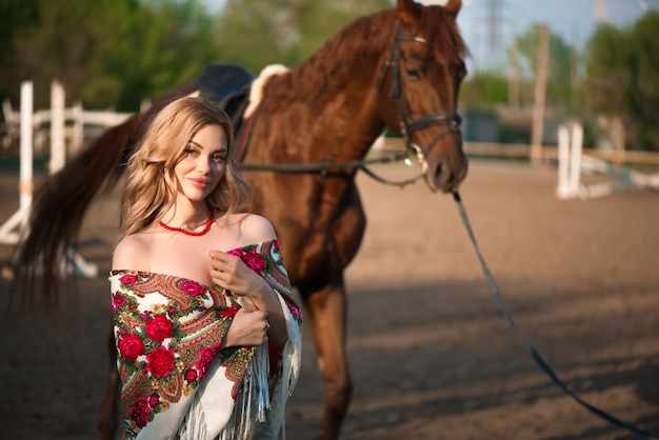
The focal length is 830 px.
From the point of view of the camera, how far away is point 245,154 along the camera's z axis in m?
4.26

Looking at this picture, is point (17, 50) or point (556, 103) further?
point (556, 103)

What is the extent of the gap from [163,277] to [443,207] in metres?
15.8

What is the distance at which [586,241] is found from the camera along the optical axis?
12.4 meters

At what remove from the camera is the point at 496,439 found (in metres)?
4.36

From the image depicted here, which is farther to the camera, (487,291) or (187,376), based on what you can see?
(487,291)

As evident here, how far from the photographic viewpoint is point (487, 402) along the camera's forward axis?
5.09m

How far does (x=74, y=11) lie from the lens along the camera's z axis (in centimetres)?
3603

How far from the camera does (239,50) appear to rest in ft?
208

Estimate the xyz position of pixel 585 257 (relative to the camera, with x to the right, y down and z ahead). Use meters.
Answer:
(3.39, 0.49, 11.00)

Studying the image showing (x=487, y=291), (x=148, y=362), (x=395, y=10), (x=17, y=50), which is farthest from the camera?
(x=17, y=50)

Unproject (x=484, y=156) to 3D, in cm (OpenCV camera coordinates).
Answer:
(840, -344, 4500)

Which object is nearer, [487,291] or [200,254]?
[200,254]

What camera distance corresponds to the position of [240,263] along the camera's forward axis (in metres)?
2.08

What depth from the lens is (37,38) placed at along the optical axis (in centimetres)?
3284

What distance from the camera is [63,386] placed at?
505cm

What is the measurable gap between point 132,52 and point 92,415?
38.2 metres

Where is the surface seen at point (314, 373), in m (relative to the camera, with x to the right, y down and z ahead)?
(-0.11, 1.06, 5.77)

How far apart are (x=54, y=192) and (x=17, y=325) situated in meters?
1.93

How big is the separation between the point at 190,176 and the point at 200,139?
0.32 feet

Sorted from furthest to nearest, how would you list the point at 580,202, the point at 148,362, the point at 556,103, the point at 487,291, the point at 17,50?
the point at 556,103 → the point at 17,50 → the point at 580,202 → the point at 487,291 → the point at 148,362

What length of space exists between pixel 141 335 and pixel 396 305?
238 inches

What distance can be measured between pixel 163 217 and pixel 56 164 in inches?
264
